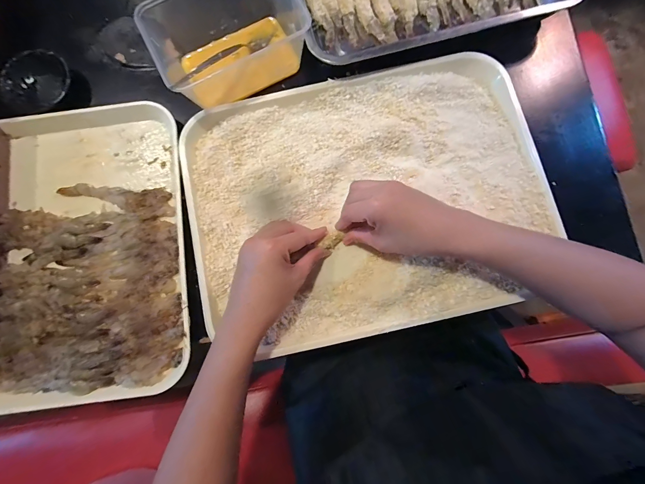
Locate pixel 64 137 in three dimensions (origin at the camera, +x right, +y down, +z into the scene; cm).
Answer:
(-33.3, -13.5, 36.5)

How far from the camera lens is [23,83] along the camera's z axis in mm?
369

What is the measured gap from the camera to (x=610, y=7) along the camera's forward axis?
1225mm

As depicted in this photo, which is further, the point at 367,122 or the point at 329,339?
the point at 367,122

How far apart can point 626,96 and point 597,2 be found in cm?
43.2

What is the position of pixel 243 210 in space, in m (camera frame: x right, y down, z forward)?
(-0.097, -0.038, 0.345)

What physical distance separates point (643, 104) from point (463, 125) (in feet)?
5.261

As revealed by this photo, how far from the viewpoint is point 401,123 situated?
341 millimetres

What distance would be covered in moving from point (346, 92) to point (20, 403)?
0.518m

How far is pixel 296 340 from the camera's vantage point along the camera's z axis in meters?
0.316

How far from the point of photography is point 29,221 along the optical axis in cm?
34.6

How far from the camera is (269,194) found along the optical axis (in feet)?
1.131

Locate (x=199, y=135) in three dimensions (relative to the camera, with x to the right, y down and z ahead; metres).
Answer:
(-0.156, -0.135, 0.357)

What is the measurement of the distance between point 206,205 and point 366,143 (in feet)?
0.678

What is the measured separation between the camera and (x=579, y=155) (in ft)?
1.187

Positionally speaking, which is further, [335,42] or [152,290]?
[335,42]

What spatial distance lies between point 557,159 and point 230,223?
1.438 feet

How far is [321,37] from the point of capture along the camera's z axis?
378 mm

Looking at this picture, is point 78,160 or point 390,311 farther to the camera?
point 78,160

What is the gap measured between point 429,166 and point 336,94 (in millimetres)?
147

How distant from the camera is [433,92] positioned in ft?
1.171
